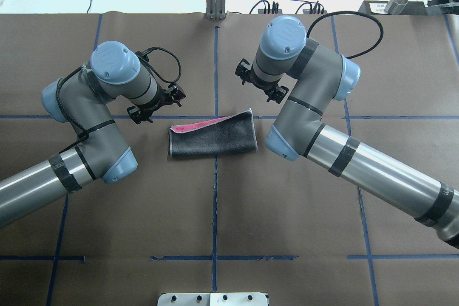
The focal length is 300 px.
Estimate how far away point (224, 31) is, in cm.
101.8
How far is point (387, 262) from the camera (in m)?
0.757
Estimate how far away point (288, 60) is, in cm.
55.0
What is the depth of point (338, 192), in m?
0.822
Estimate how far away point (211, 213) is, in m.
0.792
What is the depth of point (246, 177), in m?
0.832
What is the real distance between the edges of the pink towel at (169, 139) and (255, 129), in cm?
25.1
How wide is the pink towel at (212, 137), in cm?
10.8
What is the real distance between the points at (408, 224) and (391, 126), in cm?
29.0
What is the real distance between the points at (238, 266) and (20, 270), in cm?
54.1
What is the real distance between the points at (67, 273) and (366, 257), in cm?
75.4
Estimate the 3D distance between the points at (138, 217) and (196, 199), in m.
0.158
